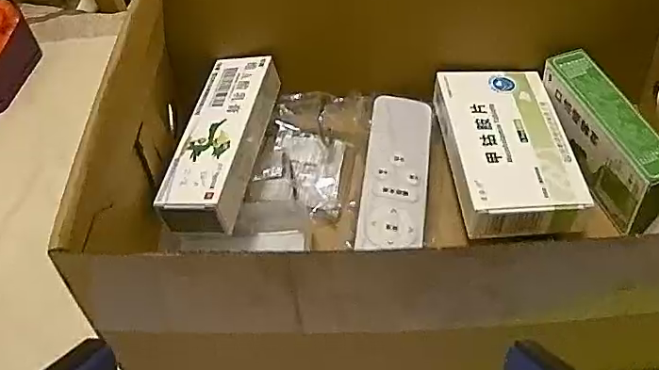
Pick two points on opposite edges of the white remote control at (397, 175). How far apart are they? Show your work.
Actual size ≈ 3.8 cm
Endpoints: (365, 172), (426, 178)
Apparent size = √((426 - 365)² + (178 - 172)²) = 61 px
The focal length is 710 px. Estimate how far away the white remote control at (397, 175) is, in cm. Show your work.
Depth = focal length × actual size / apparent size = 710 × 3.8 / 61 = 44.2 cm
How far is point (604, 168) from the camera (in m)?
0.399
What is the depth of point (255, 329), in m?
0.301
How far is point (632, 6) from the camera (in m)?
0.407
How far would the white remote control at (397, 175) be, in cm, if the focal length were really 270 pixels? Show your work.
Depth = focal length × actual size / apparent size = 270 × 3.8 / 61 = 16.8 cm
